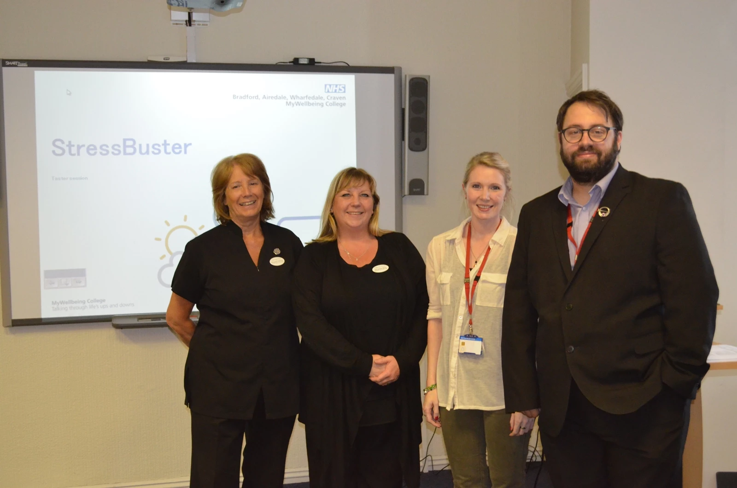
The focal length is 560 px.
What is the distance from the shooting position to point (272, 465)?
2191 mm

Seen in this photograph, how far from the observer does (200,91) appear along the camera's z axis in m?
3.20

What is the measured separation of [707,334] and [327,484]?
1413mm

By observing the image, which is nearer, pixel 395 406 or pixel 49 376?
pixel 395 406

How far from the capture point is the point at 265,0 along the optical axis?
3.29 m

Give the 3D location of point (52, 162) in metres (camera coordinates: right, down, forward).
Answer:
(-1.74, -0.45, 3.08)

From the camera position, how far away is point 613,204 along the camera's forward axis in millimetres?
1620

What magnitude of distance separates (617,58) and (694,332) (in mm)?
2131

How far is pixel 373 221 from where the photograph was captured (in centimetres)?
228

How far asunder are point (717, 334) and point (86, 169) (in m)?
3.55

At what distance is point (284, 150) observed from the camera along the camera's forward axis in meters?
3.28

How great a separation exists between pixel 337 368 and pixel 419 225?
1.58 meters

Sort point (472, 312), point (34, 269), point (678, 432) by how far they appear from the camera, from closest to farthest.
point (678, 432), point (472, 312), point (34, 269)

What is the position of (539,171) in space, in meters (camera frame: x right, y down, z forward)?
(1.08, -0.46, 3.55)

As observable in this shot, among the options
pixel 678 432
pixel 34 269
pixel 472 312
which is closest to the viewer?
pixel 678 432

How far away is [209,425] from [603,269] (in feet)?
4.94

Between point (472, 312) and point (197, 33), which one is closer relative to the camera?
point (472, 312)

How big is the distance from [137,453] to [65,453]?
388mm

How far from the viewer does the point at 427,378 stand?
211cm

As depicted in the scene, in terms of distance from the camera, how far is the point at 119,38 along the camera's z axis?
3.16m

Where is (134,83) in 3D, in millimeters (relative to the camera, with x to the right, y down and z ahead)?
(-1308, -899, 3131)

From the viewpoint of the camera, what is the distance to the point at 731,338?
118 inches
